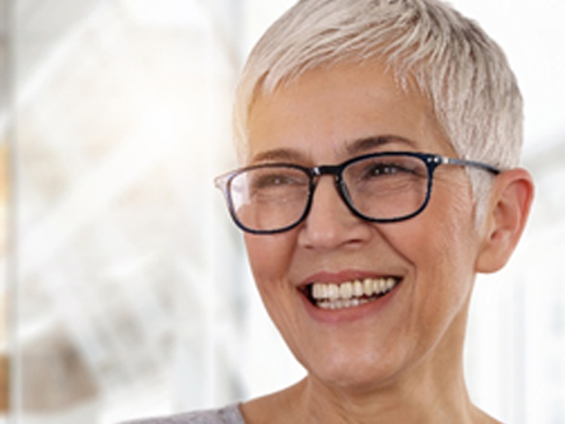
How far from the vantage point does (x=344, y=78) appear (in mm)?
697

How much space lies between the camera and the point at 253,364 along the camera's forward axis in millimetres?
1673

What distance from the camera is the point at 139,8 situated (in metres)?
1.78

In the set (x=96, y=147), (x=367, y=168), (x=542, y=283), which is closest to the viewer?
(x=367, y=168)

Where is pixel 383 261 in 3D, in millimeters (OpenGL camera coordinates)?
(48, -24, -684)

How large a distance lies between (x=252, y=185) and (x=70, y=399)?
104 centimetres

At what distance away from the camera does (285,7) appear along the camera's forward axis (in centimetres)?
112

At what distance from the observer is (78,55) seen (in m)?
1.77

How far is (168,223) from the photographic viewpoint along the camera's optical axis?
1.86 m

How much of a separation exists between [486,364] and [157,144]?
870 mm

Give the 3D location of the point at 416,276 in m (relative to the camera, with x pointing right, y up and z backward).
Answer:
(0.06, -0.03, -0.69)

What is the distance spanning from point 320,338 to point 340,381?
24mm

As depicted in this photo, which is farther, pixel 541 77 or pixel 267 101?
pixel 541 77

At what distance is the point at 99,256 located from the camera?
177 cm

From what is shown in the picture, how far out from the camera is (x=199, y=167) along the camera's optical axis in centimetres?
180

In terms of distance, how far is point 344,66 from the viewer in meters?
0.70

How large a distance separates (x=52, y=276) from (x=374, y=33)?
1054mm

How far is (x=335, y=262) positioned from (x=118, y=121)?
112 cm

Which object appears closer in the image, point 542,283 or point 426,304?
point 426,304

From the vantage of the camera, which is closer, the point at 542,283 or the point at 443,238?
the point at 443,238

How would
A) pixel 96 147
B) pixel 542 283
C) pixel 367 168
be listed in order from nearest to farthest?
pixel 367 168 < pixel 542 283 < pixel 96 147

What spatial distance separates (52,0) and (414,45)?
3.59ft

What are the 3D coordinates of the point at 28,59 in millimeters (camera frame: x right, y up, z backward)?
(-298, 180, -1663)
